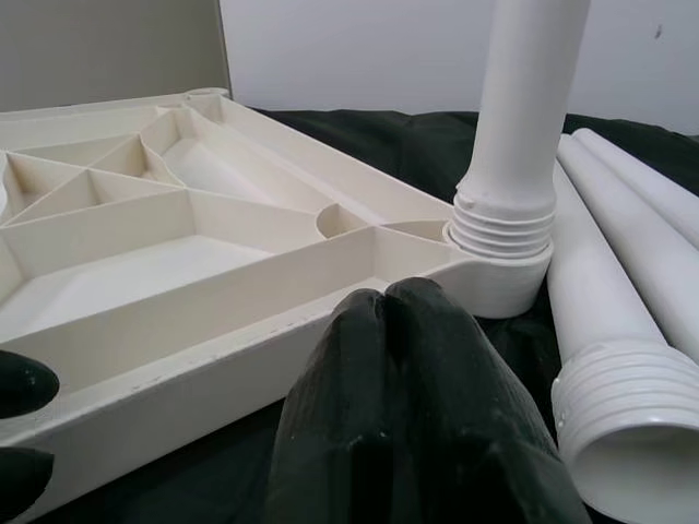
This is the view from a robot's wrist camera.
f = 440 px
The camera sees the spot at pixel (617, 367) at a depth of 0.113 metres.
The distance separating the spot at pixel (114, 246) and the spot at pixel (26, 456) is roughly 0.155 metres.
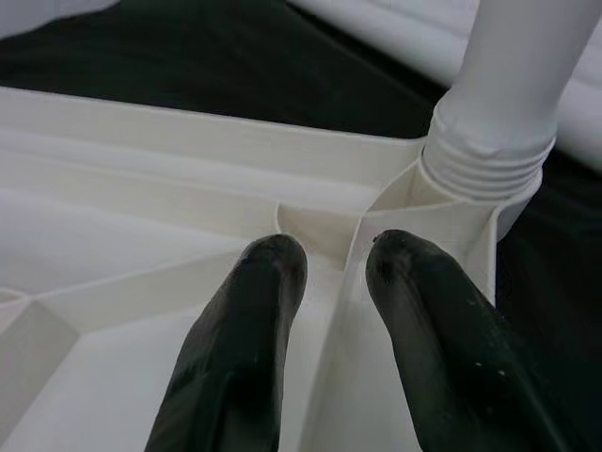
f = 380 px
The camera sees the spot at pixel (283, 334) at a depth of 0.068 metres.
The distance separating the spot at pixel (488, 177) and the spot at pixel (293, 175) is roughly 0.095 metres.
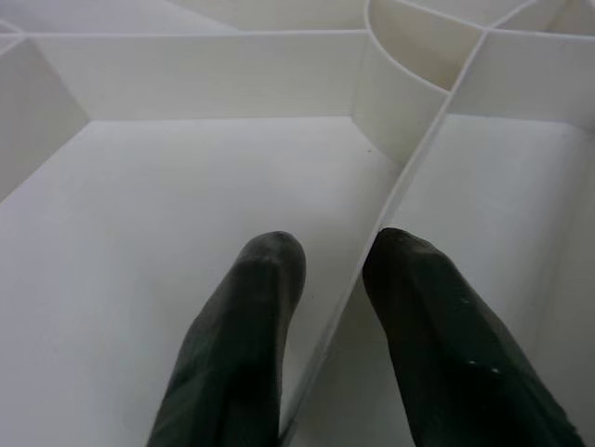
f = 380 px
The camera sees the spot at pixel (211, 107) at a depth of 0.165 metres.
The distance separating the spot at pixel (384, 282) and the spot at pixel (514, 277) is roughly 0.062 metres.
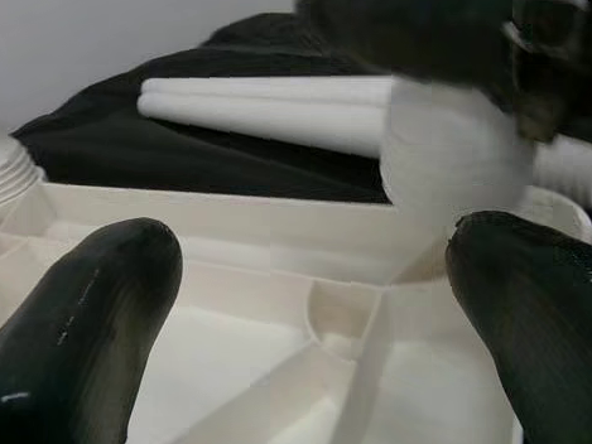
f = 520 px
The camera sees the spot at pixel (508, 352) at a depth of 0.081 metres.
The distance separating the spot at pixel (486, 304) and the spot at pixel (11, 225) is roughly 0.308 metres.
